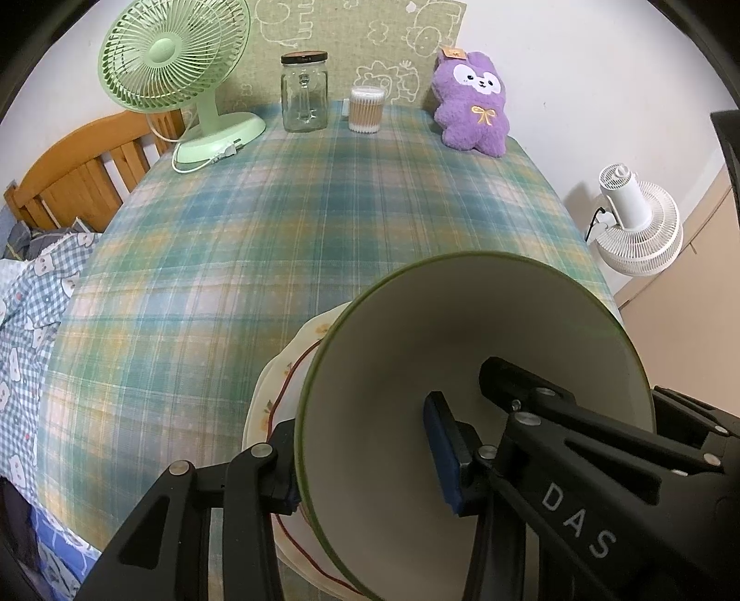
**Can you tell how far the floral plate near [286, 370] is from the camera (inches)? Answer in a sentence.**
Relative to the camera, the floral plate near [286, 370] sits at a depth of 6.2 in.

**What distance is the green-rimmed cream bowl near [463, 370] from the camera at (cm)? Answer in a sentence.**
The z-distance from the camera to the green-rimmed cream bowl near [463, 370] is 12.3 cm.

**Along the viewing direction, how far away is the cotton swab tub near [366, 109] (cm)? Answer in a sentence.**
Measured from the camera, the cotton swab tub near [366, 109] is 35.3 cm away.

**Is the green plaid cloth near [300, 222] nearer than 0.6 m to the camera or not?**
yes

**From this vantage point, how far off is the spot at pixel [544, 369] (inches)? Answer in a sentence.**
The camera sees the spot at pixel [544, 369] at a depth of 4.4 in.

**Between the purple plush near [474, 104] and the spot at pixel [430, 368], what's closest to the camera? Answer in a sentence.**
The nearer to the camera, of the purple plush near [474, 104] and the spot at pixel [430, 368], is the spot at pixel [430, 368].

